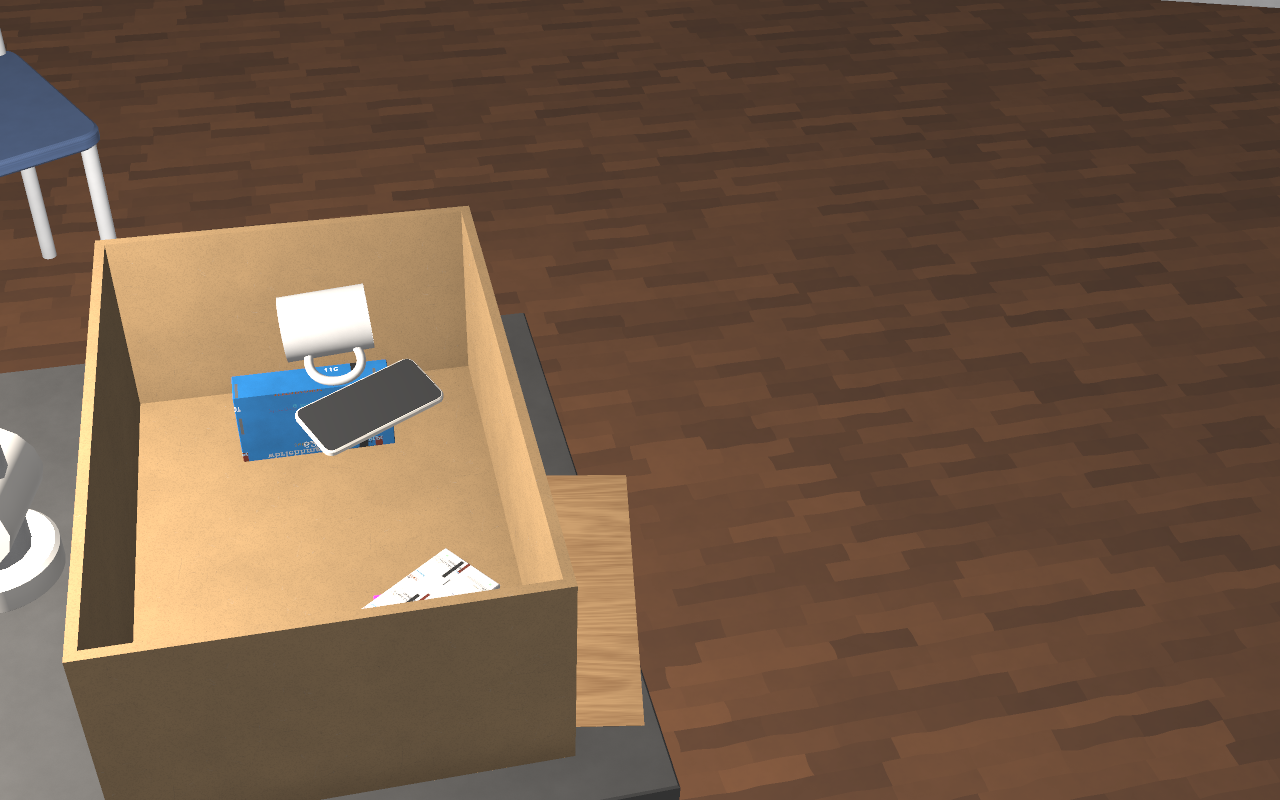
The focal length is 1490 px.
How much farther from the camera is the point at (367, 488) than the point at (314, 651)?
Roughly 0.43 meters.

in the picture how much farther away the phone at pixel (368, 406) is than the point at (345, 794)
The phone at pixel (368, 406) is 0.27 meters farther back.

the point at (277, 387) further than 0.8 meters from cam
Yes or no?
Yes

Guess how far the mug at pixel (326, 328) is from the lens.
Somewhere near 1.58 meters.

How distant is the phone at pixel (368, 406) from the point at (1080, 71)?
The distance is about 2.95 meters.

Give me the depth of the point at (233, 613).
Maybe 1.47 meters.

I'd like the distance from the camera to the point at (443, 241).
Approximately 1.67 meters.

